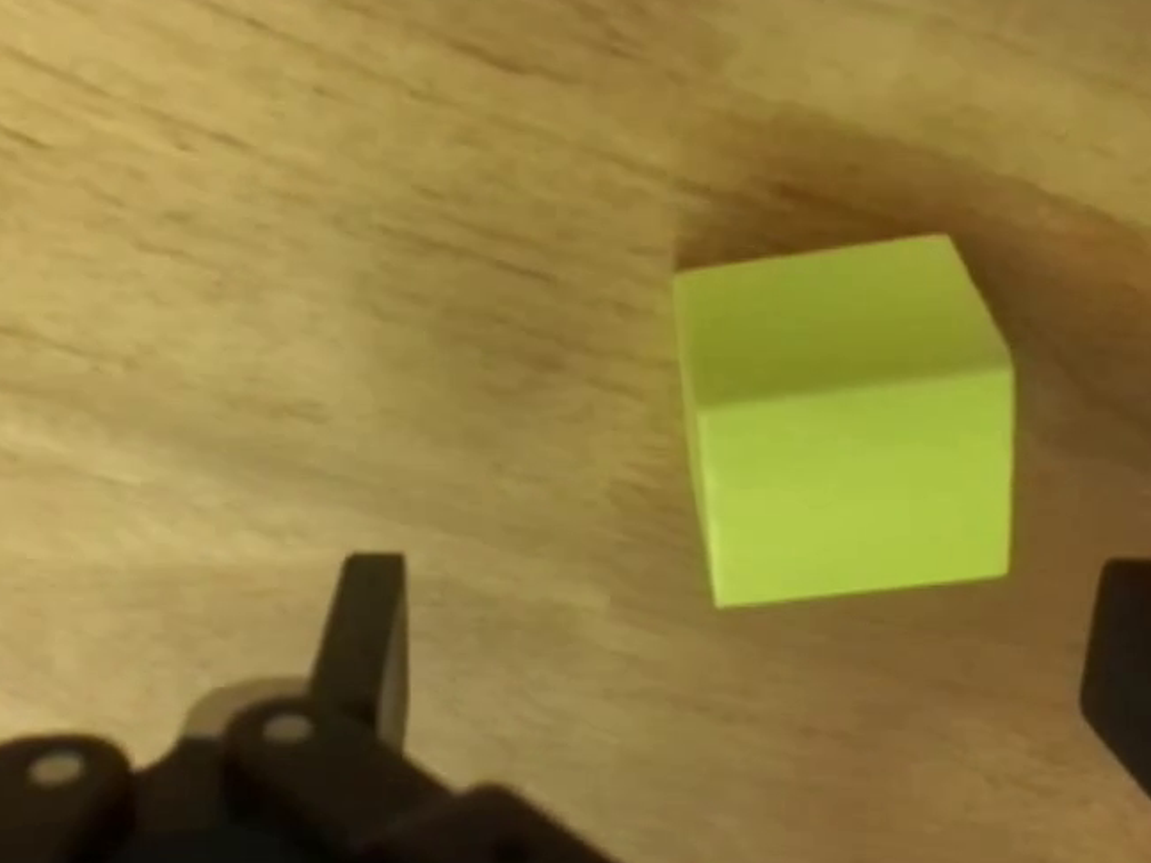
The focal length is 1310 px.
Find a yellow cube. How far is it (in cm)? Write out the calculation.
Location: (858, 429)
Opposite edges: (831, 248), (874, 591)
Size in the image = √((874 − 831)² + (591 − 248)²) = 346 px
Physical size ≈ 4.0 cm
Depth = focal length × physical size ÷ size in the image = 1310 × 4.0 ÷ 346 = 15.1 cm
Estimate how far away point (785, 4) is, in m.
0.147
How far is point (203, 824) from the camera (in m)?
0.111
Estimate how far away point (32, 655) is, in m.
0.193
